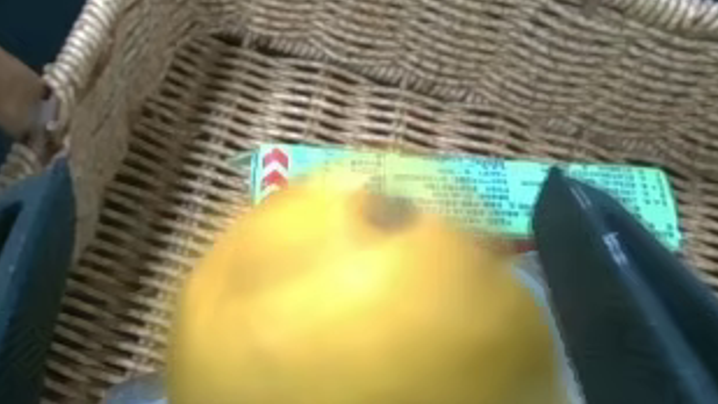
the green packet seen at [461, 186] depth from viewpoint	23.4 cm.
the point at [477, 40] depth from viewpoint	25.3 cm.
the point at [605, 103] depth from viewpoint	26.4 cm.
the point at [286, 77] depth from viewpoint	26.9 cm.
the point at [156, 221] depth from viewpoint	23.5 cm.
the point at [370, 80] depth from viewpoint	27.5 cm.
